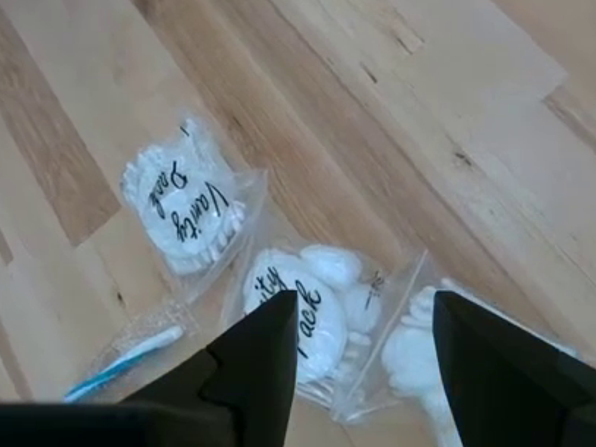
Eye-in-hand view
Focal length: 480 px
<question>0.1 metres — is the surface at (333, 172) closer than that to the camera?</question>
<answer>Nope</answer>
<question>The surface at (396, 320) or the surface at (141, 78): which one is nearer the camera?</question>
<answer>The surface at (396, 320)</answer>
<question>Tell me whether the surface at (287, 107) is closer to the camera than the surface at (486, 302).</question>
<answer>Nope</answer>
<question>Depth estimate for the surface at (391, 414), please. Answer in meters.</question>
<answer>0.254 metres</answer>
